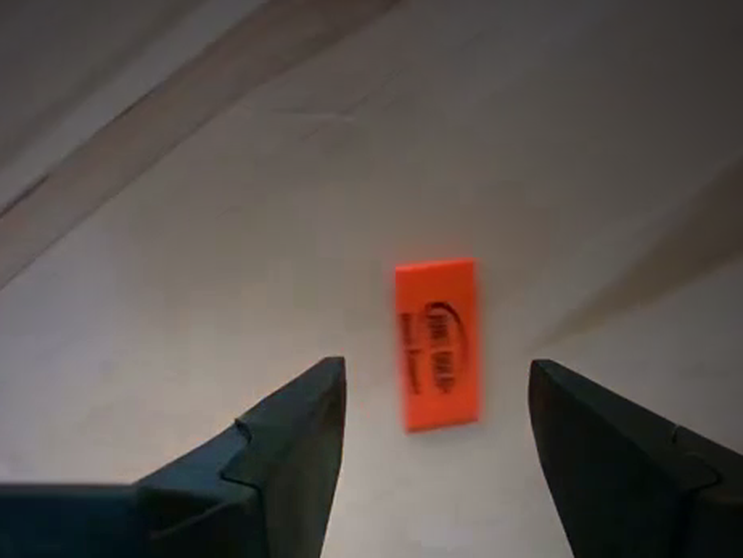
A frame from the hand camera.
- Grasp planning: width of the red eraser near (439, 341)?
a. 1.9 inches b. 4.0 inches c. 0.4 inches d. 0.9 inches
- d. 0.9 inches
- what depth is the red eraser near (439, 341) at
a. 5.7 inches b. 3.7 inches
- a. 5.7 inches
